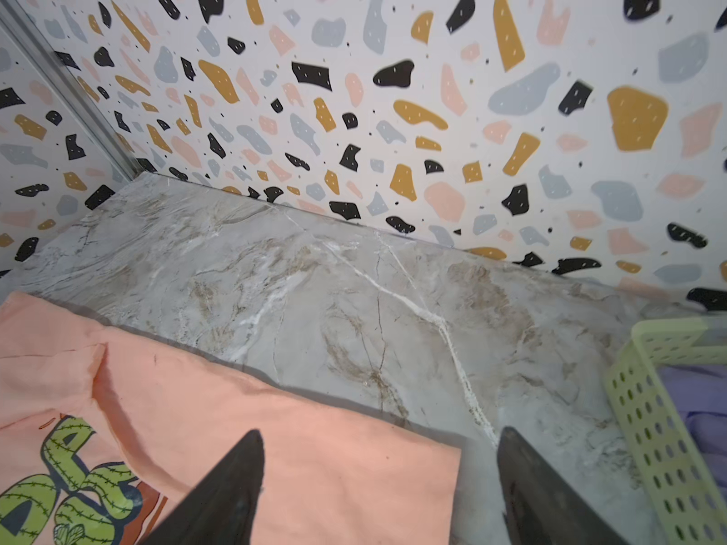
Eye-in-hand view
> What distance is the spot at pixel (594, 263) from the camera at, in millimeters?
371 millimeters, roughly.
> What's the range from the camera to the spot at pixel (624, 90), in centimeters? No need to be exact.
It's roughly 25 centimeters from the lens.
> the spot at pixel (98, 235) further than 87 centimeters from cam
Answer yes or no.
no
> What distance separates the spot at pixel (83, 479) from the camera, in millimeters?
The camera is 329 millimeters from the spot at pixel (83, 479).
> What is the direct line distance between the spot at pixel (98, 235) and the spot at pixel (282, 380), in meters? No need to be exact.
Approximately 0.47 meters.
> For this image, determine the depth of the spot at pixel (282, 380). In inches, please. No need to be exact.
The depth is 14 inches.
